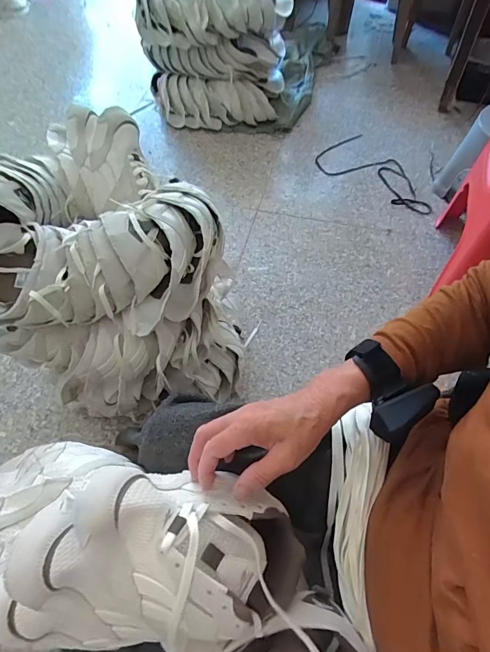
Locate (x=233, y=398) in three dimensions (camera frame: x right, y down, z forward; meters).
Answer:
(-0.025, 0.171, 0.909)

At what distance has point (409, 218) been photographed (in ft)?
3.883

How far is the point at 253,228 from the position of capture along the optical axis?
47.14 inches

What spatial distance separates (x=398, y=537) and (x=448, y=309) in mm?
226

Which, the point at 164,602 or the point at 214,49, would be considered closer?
the point at 164,602

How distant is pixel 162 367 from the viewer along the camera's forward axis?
67.1cm

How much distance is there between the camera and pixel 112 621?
339 mm

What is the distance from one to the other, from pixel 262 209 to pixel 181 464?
3.183ft

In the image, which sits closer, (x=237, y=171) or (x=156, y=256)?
(x=156, y=256)

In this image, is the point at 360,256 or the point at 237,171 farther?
the point at 237,171

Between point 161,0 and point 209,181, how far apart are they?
22.05 inches

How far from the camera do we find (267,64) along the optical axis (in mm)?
1392

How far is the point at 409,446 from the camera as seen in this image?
1.332ft

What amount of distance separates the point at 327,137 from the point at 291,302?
711mm

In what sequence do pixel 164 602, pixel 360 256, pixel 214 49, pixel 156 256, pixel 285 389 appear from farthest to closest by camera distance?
pixel 214 49
pixel 360 256
pixel 285 389
pixel 156 256
pixel 164 602

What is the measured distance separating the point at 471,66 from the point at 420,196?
0.537 m

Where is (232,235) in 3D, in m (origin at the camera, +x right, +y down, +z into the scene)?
(-0.035, -0.271, 1.199)

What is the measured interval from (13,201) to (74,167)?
121 millimetres

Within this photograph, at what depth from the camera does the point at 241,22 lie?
4.066ft

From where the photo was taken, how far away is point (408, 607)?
0.327 metres

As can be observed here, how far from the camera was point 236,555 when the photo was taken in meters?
0.346

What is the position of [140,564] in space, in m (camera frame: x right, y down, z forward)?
(-0.086, 0.198, 0.324)

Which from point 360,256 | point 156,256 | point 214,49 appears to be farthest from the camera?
point 214,49
